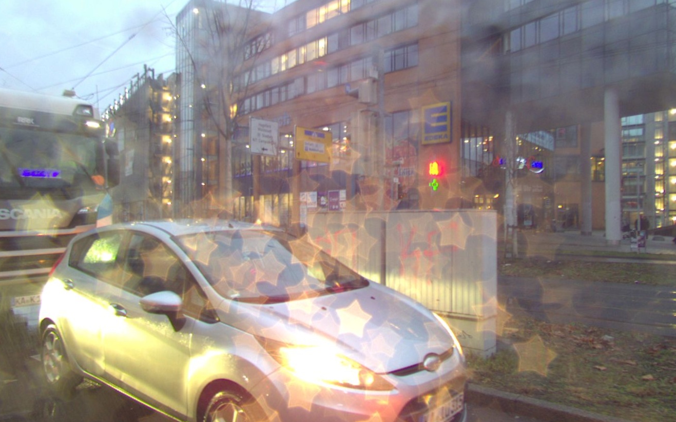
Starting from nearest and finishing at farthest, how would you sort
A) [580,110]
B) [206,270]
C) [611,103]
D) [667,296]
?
1. [206,270]
2. [667,296]
3. [611,103]
4. [580,110]

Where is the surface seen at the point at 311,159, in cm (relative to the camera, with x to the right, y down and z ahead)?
(-177, -329, 3335)

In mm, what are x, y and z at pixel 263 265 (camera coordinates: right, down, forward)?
(-635, 444, 4271)

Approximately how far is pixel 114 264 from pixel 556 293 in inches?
378

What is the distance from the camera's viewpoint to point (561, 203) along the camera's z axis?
220 ft

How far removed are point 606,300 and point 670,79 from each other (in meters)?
28.2

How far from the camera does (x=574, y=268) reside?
16983mm

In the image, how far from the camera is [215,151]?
6617cm

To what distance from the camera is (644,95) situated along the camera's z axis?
118 feet

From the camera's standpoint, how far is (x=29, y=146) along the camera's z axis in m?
6.28

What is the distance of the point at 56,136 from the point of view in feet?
25.5

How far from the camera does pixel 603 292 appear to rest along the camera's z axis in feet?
38.9

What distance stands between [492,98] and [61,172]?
1471 inches

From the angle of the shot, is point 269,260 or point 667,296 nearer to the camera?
point 269,260

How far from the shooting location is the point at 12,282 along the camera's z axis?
19.0ft

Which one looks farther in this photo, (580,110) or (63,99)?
(580,110)

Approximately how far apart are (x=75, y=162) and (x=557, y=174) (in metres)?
68.2

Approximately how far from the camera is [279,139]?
30.7 meters

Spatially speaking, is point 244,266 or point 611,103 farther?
point 611,103

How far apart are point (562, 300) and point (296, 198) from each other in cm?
4157

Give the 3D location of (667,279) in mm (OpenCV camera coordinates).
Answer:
(8934, 1806, 14585)

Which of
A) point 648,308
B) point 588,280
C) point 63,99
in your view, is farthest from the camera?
point 588,280

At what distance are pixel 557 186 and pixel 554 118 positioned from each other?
2587cm
